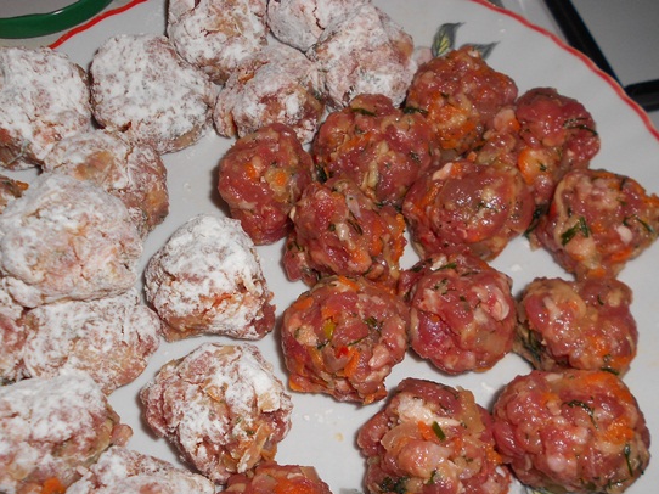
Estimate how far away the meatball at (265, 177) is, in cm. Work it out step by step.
Endpoints: (226, 151), (286, 234)
True size ≈ 3.6 cm
Size in pixels = √((286 − 226)² + (234 − 151)²) = 102 px
Focal length ≈ 640 px
Depth = focal length × true size ÷ size in pixels = 640 × 3.6 ÷ 102 = 22.6 cm
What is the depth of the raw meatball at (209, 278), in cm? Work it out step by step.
Endpoints: (144, 290), (270, 291)
True size ≈ 4.1 cm
Size in pixels = √((270 − 144)² + (291 − 290)²) = 126 px
Depth = focal length × true size ÷ size in pixels = 640 × 4.1 ÷ 126 = 20.8 cm
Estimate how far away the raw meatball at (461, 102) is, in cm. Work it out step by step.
Endpoints: (509, 77), (442, 158)
True size ≈ 3.9 cm
Size in pixels = √((509 − 442)² + (158 − 77)²) = 105 px
Depth = focal length × true size ÷ size in pixels = 640 × 3.9 ÷ 105 = 23.8 cm
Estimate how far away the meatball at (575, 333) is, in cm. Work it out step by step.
Endpoints: (516, 330), (637, 330)
True size ≈ 3.7 cm
Size in pixels = 637 − 516 = 121 px
Depth = focal length × true size ÷ size in pixels = 640 × 3.7 ÷ 121 = 19.6 cm
